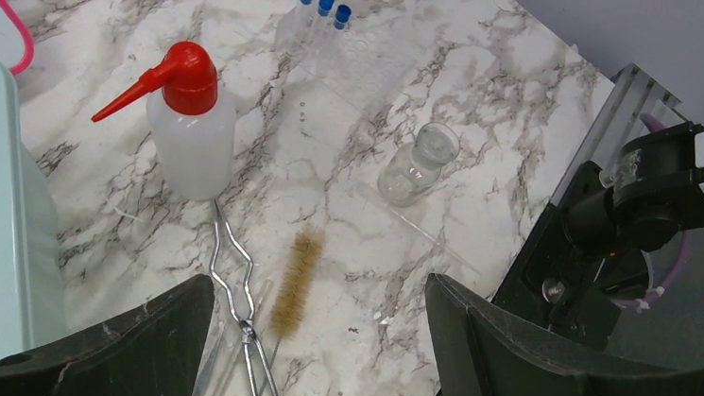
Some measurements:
Query: If the left half of the photo were blacked out, could you still see the white squeeze bottle at (191, 109)?
Result: no
Query: Which direction, left or right, would you tug the red nozzle to get it farther from the middle of the image?
Result: left
